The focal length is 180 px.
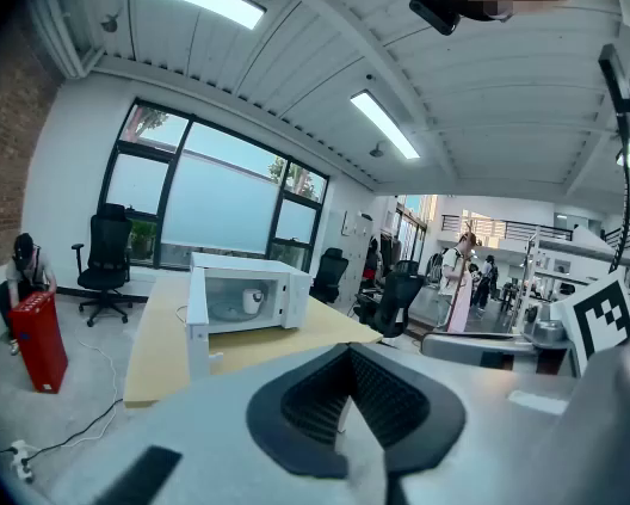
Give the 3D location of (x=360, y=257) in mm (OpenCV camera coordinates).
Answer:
(891, 91, 3416)

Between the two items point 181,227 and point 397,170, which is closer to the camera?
point 181,227

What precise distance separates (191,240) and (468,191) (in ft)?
14.570

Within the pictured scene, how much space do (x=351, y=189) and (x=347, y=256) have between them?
144.2 cm

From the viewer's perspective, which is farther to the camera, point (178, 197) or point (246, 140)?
point (246, 140)

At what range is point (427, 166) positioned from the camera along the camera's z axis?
2591 millimetres

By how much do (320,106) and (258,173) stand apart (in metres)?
1.390

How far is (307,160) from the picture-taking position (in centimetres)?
306.5

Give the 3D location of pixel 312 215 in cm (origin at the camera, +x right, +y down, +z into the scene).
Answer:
(-6.4, -72.3, 349.1)

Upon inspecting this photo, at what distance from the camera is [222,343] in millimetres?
556

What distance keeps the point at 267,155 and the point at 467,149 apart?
9.995ft

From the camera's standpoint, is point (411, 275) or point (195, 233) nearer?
point (411, 275)

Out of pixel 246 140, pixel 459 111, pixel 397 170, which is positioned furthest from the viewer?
pixel 397 170

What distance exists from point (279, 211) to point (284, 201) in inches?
8.40

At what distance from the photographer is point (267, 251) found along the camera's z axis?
3068mm

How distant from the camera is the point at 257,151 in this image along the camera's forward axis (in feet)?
8.916

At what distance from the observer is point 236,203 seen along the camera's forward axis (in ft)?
8.805

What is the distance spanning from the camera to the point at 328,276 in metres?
2.662

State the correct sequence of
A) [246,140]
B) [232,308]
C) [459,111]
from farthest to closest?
[246,140], [459,111], [232,308]

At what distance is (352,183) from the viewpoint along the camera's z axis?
3578 mm

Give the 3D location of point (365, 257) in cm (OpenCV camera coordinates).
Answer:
(102.0, 9.4, 352.5)

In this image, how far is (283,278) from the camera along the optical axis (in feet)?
2.395

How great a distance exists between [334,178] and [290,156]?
0.933 m
